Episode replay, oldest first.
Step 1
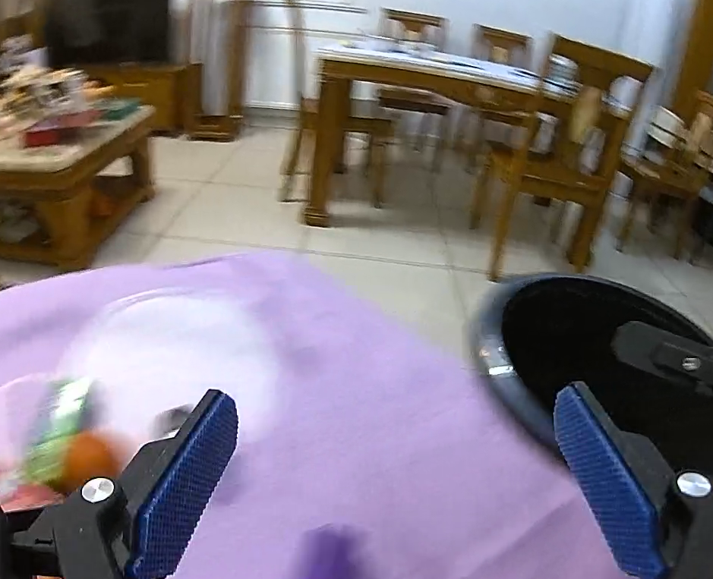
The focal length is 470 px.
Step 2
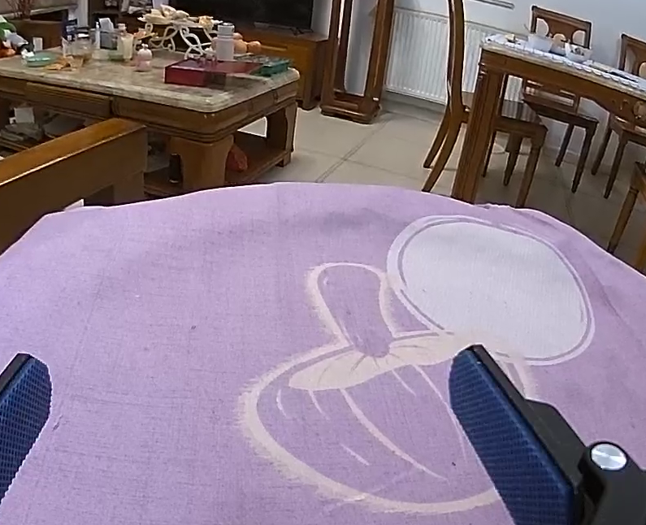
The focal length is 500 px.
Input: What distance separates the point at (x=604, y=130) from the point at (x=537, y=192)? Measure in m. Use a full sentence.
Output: The 3D distance between the point at (x=604, y=130) and the point at (x=537, y=192) comes to 1.11 metres.
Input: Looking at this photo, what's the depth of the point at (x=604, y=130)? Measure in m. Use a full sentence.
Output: The point at (x=604, y=130) appears at a camera distance of 3.22 metres.
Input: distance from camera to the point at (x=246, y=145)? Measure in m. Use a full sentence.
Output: The point at (x=246, y=145) is at a depth of 2.43 metres.
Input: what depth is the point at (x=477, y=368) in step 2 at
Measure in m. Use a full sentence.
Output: The scene depth at the point at (x=477, y=368) in step 2 is 0.11 metres.
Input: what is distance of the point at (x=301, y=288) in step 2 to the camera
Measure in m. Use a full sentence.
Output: The distance from the camera to the point at (x=301, y=288) in step 2 is 0.40 metres.
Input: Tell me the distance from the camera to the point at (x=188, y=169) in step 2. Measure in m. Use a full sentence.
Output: From the lens, the point at (x=188, y=169) in step 2 is about 1.90 metres away.
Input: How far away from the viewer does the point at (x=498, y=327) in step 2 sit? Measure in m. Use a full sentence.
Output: The range from the camera to the point at (x=498, y=327) in step 2 is 0.39 metres.
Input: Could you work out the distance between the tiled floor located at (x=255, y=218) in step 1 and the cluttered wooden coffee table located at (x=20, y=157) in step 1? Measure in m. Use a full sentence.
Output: The real-world distance between the tiled floor located at (x=255, y=218) in step 1 and the cluttered wooden coffee table located at (x=20, y=157) in step 1 is approximately 1.15 metres.
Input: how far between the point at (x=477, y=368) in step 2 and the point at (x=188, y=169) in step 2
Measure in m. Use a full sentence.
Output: Taking depth into account, the point at (x=477, y=368) in step 2 and the point at (x=188, y=169) in step 2 are 1.91 metres apart.
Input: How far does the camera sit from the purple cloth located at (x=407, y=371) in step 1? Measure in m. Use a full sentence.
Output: Looking through the camera, the purple cloth located at (x=407, y=371) in step 1 is about 0.32 metres away.
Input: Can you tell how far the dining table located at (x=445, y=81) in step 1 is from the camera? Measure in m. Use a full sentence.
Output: The z-distance from the camera to the dining table located at (x=445, y=81) in step 1 is 1.74 metres.
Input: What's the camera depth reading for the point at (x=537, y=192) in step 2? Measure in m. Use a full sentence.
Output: Relative to the camera, the point at (x=537, y=192) in step 2 sits at a depth of 2.74 metres.
